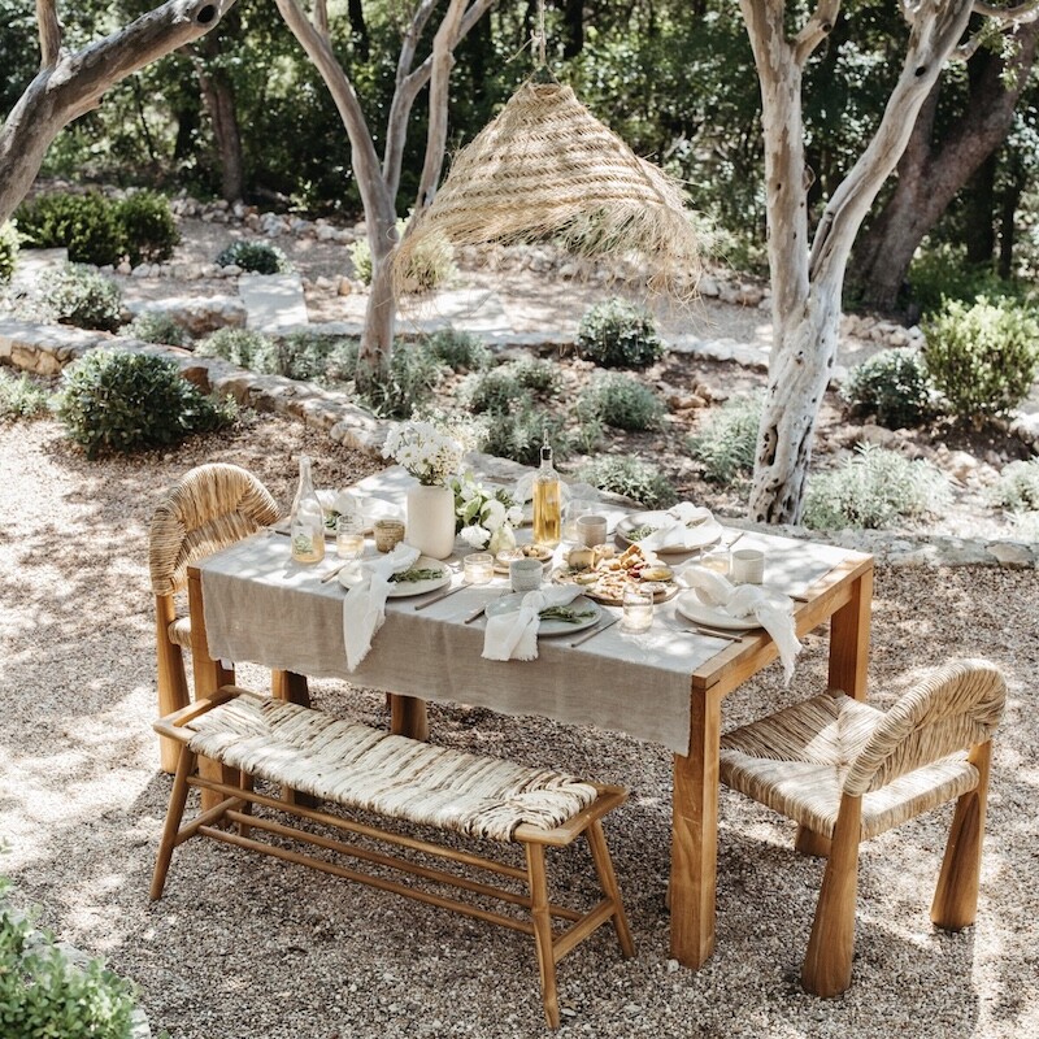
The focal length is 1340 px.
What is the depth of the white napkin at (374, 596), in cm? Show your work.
Edge pixels: (413, 547), (347, 668)
True size ≈ 38.7 cm
Size in the image = sqrt((413 - 347)^2 + (668 - 547)^2) = 138 px
Distance from the camera = focal length * true size / size in the image = 1340 * 38.7 / 138 = 375.8 cm
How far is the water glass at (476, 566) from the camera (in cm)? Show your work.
Edge pixels: (478, 552), (478, 584)
True size ≈ 9.6 cm
Size in the image = 584 - 552 = 32 px
Distance from the camera = focal length * true size / size in the image = 1340 * 9.6 / 32 = 402.0 cm
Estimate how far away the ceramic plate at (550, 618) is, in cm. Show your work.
Edge pixels: (485, 613), (601, 616)
True size ≈ 32.1 cm
Size in the image = sqrt((601 - 485)^2 + (616 - 613)^2) = 116 px
Distance from the camera = focal length * true size / size in the image = 1340 * 32.1 / 116 = 370.8 cm
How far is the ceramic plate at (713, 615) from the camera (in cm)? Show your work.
Edge pixels: (678, 594), (760, 628)
True size ≈ 24.2 cm
Size in the image = sqrt((760 - 678)^2 + (628 - 594)^2) = 89 px
Distance from the camera = focal length * true size / size in the image = 1340 * 24.2 / 89 = 364.4 cm
